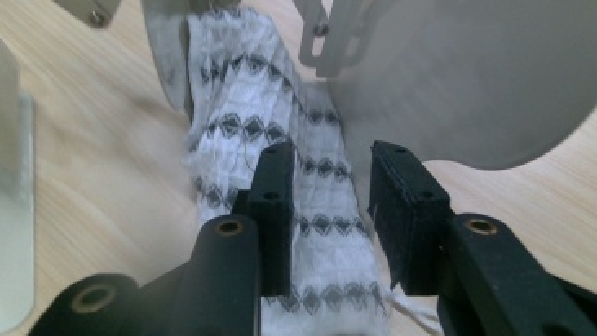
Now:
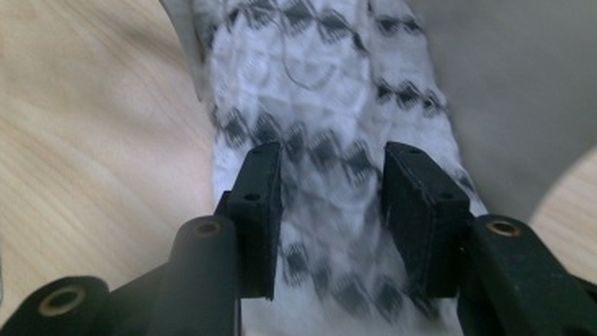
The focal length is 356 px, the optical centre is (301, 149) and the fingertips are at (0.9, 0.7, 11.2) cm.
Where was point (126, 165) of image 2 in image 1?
[126, 218]
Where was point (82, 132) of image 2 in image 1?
[97, 190]
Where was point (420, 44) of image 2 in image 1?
[335, 131]
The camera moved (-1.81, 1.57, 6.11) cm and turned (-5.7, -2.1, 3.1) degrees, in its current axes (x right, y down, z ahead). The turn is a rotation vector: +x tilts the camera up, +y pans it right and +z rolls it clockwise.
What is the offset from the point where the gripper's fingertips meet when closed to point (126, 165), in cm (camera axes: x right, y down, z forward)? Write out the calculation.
Match in image 1: (126, 218)
Lens distortion: small
Without the rotation = (126, 218) rotated by (5.7, 2.1, -3.1) degrees = (147, 190)
Shift in y = 190 - 165 = 25 px
Pixels from centre = 190 - 149 = 41 px
Depth = (focal length * move down - pixels from centre * move ahead) / shift = (356 * 1.57 - 41 * 6.11) / 25 = (558.92 - 250.51) / 25 = 308.41 / 25 = 12.3 cm
Right of the camera = (x - centre x) * depth / focal length = (126 - 301) * 12.3 / 356 = -6.0 cm
Down from the camera = (y - centre y) * depth / focal length = (165 - 149) * 12.3 / 356 = 0.6 cm
From the fingertips = (right, down, depth) - fingertips = (-6.0, 0.6, 12.3) - (0.9, 0.7, 11.2) = (-6.9, -0.1, 1.1) cm
Between the fingers? no
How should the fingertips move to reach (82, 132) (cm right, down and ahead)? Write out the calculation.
Match in image 1: (97, 190)
Lens distortion: small
Without the rotation = (97, 190) rotated by (5.7, 2.1, -3.1) degrees = (117, 164)
Shift in x = 117 - 82 = 35 px
Pixels from centre = 117 - 301 = -184 px
Depth = (focal length * move right - pixels from centre * move ahead) / shift = (356 * (-1.81) - (-184) * 6.11) / 35 = (-644.36 - (-1124.24)) / 35 = 479.88 / 35 = 13.7 cm
Right of the camera = (x - centre x) * depth / focal length = (82 - 301) * 13.7 / 356 = -8.4 cm
Down from the camera = (y - centre y) * depth / focal length = (132 - 149) * 13.7 / 356 = -0.7 cm
From the fingertips = (right, down, depth) - fingertips = (-8.4, -0.7, 13.7) - (0.9, 0.7, 11.2) = (-9.3, -1.4, 2.5) cm
Between the fingers? no
